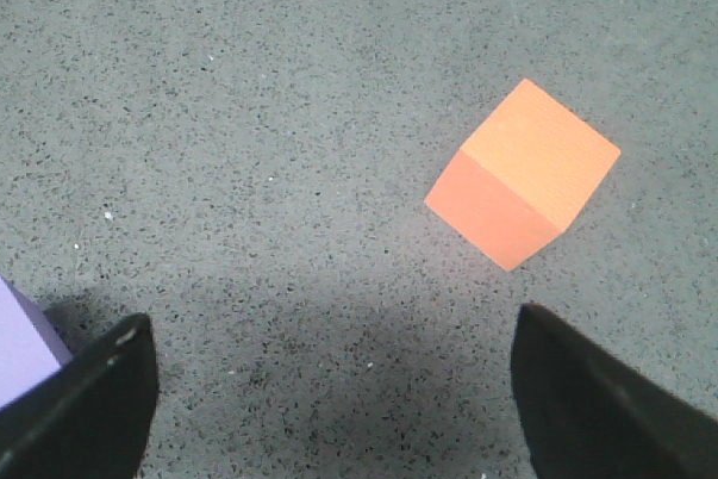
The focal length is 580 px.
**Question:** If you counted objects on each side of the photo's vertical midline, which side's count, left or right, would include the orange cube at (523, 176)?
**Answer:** Right.

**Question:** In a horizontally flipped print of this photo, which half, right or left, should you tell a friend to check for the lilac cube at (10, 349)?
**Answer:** Right.

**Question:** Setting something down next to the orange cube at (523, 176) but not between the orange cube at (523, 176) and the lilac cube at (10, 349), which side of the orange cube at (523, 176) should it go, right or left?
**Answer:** Right.

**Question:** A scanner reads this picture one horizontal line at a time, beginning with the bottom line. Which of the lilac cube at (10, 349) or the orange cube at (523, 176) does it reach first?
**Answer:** The lilac cube.

